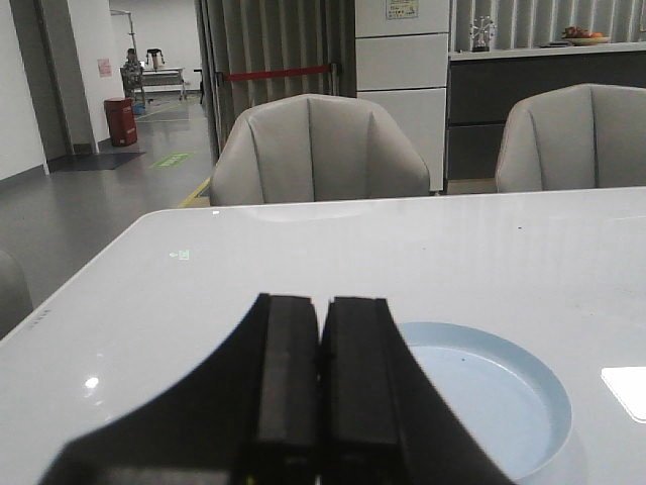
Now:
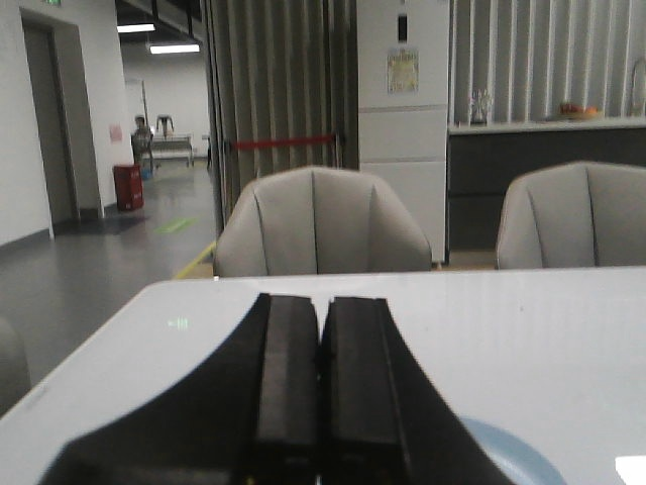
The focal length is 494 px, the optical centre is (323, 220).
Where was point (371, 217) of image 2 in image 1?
[369, 144]
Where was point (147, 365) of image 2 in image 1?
[147, 288]
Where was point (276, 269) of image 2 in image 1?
[272, 197]
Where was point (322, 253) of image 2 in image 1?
[319, 181]
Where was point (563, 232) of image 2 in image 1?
[564, 155]
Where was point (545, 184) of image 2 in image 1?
[548, 105]
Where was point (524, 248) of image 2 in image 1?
[524, 170]
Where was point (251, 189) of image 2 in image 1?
[245, 117]
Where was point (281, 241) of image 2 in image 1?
[277, 170]
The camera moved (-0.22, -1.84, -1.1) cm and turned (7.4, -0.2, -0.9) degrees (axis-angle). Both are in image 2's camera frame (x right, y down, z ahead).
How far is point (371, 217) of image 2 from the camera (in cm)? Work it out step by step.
Match in image 1: (369, 144)
Lens distortion: small
Corrected for the turn = (369, 144) rotated by (-7.4, 0.2, 0.9) degrees = (371, 209)
Parallax in y = 209 - 217 = -8 px, too small to triangulate
Estimated depth: about 116.3 cm
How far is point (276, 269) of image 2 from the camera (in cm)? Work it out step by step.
Match in image 1: (272, 197)
Lens distortion: small
Corrected for the turn = (272, 197) rotated by (-7.4, 0.2, 0.9) degrees = (273, 260)
Parallax in y = 260 - 269 = -9 px, too small to triangulate
Estimated depth: about 115.1 cm
